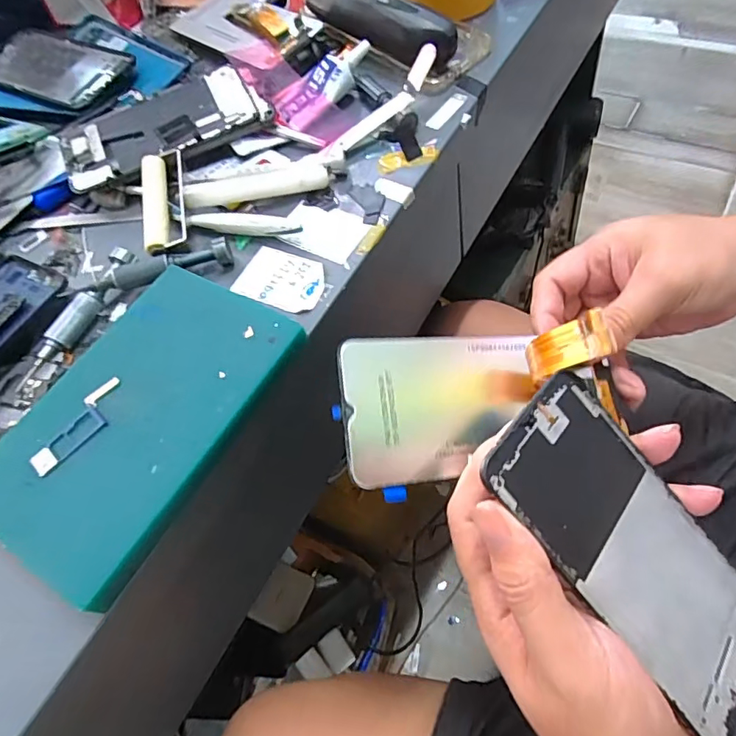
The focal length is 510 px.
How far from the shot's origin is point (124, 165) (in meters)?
0.379

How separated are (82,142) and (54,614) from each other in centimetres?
32.3

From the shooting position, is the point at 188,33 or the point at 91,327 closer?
the point at 91,327

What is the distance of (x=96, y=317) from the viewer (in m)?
0.339

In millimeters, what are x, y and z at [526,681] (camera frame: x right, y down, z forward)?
(64, 124, 207)

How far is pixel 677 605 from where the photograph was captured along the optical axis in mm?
223

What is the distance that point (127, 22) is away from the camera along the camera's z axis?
0.533m

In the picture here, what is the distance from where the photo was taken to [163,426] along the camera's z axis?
0.913 ft

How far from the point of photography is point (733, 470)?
1.340 feet

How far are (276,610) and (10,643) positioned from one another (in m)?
0.486

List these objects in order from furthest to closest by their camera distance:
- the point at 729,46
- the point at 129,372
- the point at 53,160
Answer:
the point at 729,46 > the point at 53,160 > the point at 129,372

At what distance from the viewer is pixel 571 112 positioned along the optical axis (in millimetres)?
839

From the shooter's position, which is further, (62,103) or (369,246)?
(62,103)

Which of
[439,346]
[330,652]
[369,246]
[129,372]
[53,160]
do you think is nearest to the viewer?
[439,346]

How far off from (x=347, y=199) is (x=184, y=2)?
351 mm

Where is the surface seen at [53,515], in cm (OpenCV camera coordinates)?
(-15.0, 7.0, 26.4)

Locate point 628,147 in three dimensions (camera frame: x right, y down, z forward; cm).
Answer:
(70.7, -59.8, 130.2)

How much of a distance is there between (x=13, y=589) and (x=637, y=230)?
0.377 metres

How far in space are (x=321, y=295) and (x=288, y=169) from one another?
0.108 m

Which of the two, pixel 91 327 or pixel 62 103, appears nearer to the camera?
pixel 91 327

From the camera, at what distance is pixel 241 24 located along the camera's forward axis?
461 millimetres

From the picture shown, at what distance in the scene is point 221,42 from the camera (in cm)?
45.2

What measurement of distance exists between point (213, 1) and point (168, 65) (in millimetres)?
105
